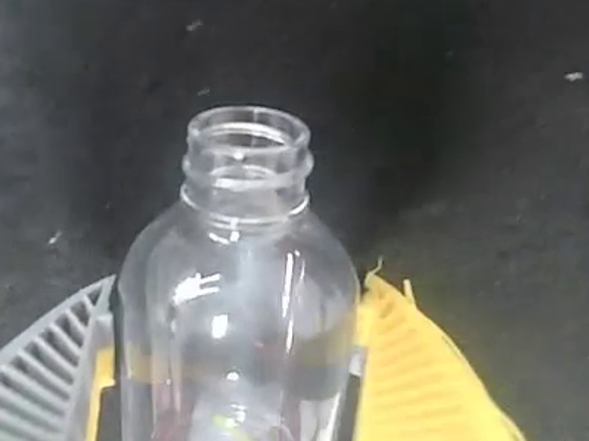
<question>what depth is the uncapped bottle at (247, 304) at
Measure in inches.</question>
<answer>4.1 in</answer>
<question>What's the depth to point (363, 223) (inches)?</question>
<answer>5.3 in</answer>
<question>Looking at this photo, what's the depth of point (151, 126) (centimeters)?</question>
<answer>11.3 cm</answer>
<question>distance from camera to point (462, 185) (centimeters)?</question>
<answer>13.6 cm</answer>
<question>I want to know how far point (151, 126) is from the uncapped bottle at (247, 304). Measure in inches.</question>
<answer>1.4 in</answer>
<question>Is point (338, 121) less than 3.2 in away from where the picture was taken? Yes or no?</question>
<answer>No</answer>
